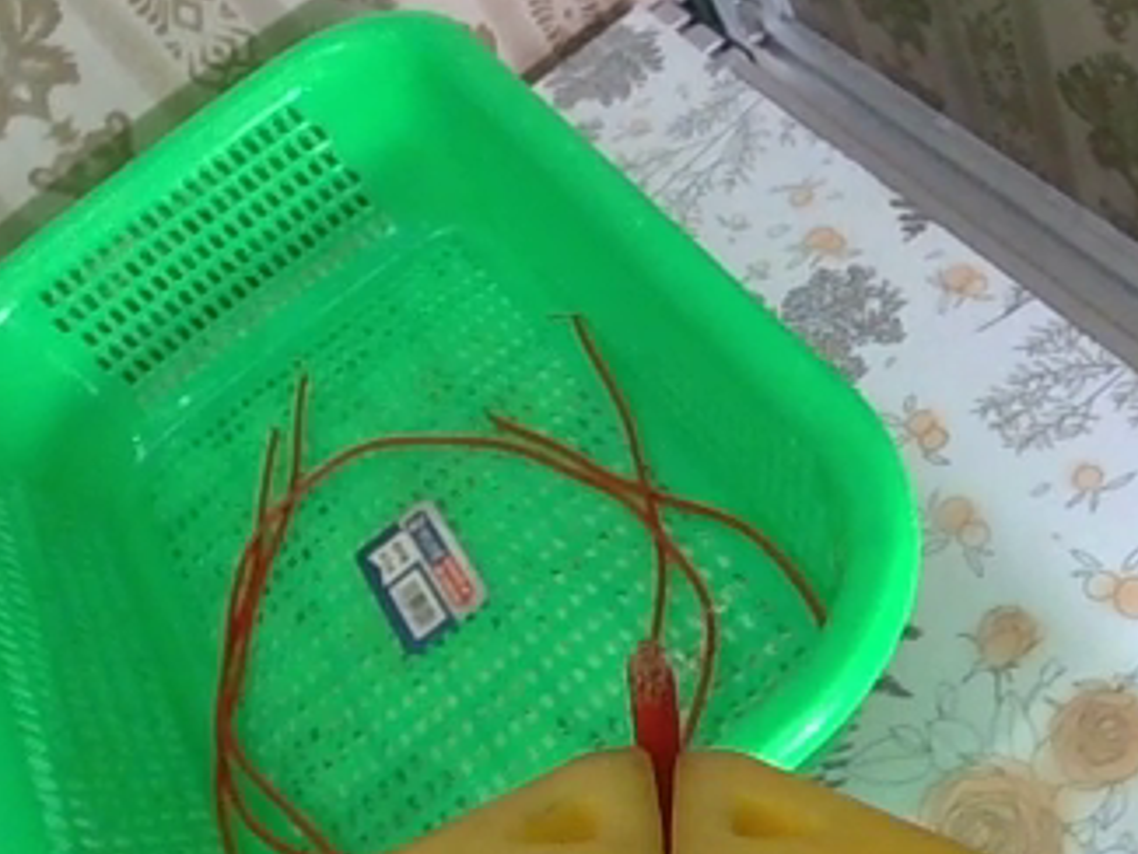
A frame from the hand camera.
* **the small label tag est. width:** 35 millimetres
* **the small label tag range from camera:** 488 millimetres
